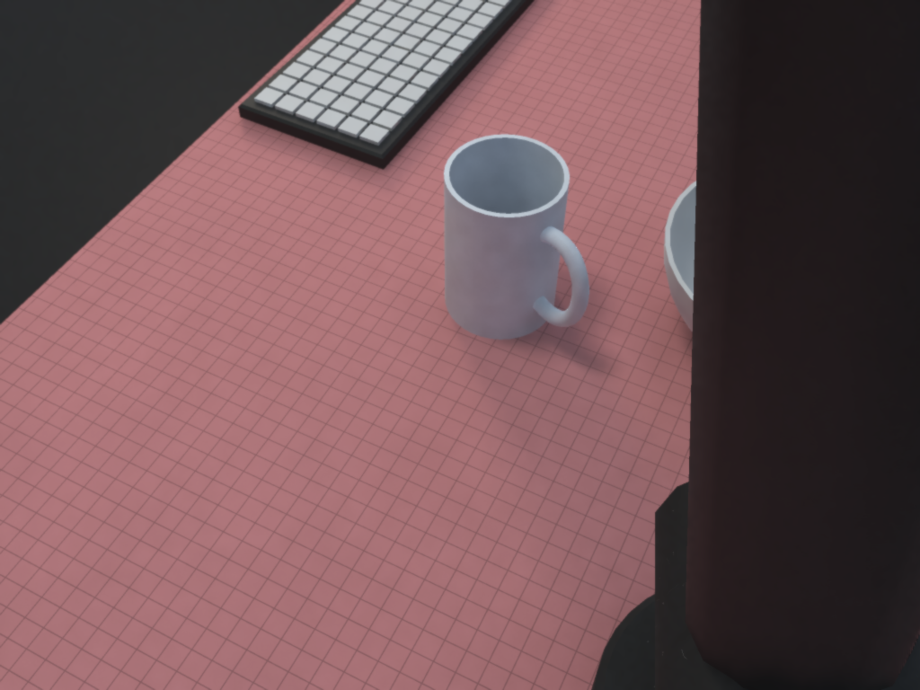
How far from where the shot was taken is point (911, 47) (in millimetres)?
138

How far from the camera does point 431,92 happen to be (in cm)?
76.0

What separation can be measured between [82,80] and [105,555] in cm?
149.1

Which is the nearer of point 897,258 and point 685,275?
point 897,258

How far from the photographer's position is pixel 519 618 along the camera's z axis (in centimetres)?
50.0

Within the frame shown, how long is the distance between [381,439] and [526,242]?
0.143 meters

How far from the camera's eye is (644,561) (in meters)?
0.521

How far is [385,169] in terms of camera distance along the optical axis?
722 millimetres

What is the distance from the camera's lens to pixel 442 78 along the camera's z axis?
0.771m

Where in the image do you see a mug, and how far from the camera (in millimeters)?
(508, 248), 556 millimeters

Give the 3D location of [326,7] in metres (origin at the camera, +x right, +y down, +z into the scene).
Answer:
(-0.267, -0.676, 1.949)

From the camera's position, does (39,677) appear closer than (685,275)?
Yes

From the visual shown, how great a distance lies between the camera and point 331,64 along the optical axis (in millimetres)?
777

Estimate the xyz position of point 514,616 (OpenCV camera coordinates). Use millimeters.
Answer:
(28, 140, 500)

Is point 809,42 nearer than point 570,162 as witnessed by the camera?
Yes

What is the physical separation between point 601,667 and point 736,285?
0.983 feet

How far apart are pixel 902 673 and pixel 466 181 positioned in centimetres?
36.9

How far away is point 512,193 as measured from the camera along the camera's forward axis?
0.614 metres
